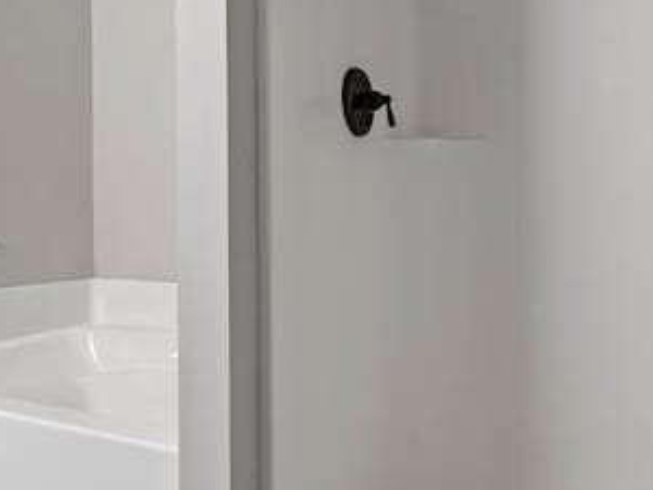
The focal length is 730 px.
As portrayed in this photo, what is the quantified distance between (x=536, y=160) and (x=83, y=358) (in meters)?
1.83

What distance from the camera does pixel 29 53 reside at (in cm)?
297

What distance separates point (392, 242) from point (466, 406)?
459 mm

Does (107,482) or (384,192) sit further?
(384,192)

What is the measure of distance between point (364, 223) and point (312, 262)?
31 centimetres

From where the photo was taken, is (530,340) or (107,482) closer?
(107,482)

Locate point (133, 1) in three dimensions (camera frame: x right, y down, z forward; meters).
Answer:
(-0.81, -1.03, 3.05)

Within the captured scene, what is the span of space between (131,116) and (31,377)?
1.16 m

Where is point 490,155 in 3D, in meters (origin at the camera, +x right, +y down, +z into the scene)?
(0.42, -0.23, 1.86)

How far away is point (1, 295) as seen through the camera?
274 cm

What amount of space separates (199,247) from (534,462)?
1.08m

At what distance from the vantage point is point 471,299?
6.17ft

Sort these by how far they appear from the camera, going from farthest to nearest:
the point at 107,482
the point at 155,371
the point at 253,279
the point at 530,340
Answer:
the point at 155,371
the point at 530,340
the point at 107,482
the point at 253,279

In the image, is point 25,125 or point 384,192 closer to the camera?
point 384,192

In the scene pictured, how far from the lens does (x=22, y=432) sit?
1.65 metres

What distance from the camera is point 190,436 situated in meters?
1.28

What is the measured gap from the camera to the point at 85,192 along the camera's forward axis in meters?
3.22

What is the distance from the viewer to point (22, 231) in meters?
2.95

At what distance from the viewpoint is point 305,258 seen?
140cm

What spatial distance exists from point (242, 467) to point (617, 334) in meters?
0.97

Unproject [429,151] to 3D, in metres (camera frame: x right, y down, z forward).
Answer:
(0.27, -0.24, 1.87)

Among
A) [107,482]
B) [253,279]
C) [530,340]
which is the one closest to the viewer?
[253,279]

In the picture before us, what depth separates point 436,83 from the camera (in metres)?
1.96
